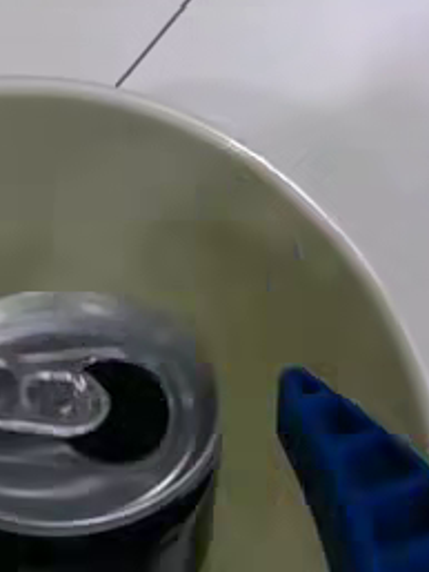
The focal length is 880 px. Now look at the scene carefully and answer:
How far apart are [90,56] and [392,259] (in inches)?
8.13

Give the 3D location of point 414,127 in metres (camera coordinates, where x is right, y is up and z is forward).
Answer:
(0.117, 0.095, 0.530)

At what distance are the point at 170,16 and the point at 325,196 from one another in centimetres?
14.5

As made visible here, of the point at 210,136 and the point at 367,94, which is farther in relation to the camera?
the point at 367,94

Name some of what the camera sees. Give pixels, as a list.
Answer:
- can (63,550)

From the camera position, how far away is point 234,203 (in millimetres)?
256

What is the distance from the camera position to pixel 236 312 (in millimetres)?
295

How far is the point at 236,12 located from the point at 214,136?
0.318 m

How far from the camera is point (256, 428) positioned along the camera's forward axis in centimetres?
31.7

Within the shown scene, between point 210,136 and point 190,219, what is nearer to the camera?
point 210,136

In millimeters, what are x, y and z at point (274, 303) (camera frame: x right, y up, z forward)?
(18, -5, 274)

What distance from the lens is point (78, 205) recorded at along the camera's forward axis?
0.283m

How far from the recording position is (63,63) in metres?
0.497

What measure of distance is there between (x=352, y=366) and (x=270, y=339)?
4.0cm

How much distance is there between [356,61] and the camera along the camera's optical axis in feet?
1.763

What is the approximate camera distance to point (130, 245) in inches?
11.76

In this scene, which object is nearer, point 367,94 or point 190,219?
point 190,219

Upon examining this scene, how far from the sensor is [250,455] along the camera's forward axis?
0.325 metres
